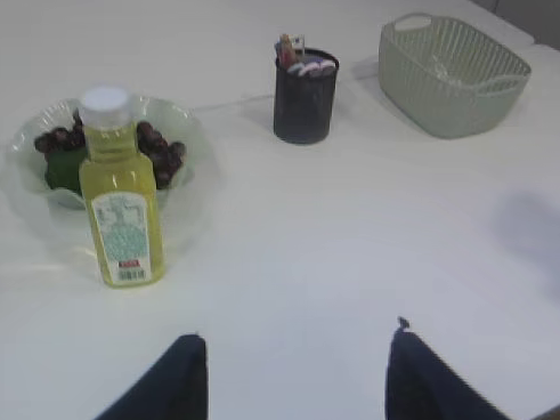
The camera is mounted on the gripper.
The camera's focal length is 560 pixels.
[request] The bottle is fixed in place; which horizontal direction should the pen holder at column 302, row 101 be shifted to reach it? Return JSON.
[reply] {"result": "left"}
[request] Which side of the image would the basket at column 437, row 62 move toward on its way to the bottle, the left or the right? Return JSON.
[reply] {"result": "left"}
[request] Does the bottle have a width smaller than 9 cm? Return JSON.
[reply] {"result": true}
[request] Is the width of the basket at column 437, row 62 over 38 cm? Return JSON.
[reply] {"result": false}
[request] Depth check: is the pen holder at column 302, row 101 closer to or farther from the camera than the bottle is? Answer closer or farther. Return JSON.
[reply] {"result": "farther"}
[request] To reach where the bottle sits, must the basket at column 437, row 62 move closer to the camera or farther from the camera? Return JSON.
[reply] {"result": "closer"}
